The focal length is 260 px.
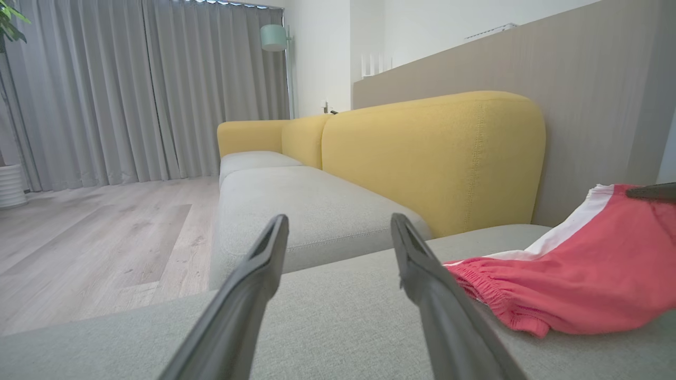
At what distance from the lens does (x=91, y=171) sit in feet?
9.309

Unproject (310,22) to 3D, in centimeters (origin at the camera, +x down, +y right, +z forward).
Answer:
(-170.8, -26.4, 241.8)

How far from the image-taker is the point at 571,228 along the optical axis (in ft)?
1.140

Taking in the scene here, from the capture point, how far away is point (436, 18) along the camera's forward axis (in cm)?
138.8

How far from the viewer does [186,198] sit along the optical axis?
2275 mm

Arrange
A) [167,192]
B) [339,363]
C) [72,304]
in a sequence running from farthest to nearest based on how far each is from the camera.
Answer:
[167,192] → [72,304] → [339,363]

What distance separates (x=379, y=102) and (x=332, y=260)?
47.57 inches

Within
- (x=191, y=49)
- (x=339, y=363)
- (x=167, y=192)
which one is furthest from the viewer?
(x=191, y=49)

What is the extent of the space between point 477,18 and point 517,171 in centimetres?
91.7

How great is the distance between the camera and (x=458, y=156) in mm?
683

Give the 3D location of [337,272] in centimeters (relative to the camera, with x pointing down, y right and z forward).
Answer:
(10.6, 0.0, 38.8)

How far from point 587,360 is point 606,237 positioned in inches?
6.81

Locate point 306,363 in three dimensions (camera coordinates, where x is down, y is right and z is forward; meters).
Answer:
(0.143, -0.028, 0.223)

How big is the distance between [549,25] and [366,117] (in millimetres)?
663

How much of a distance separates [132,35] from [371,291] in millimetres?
3855

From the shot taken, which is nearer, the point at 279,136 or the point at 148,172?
the point at 279,136

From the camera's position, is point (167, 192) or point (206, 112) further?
point (206, 112)

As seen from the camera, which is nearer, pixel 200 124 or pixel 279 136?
pixel 279 136

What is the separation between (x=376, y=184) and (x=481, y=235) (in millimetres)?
567

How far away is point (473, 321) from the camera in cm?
6.2

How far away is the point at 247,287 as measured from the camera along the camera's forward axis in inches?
2.69

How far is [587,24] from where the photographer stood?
2.019 feet

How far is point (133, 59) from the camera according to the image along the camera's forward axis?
2.774 metres
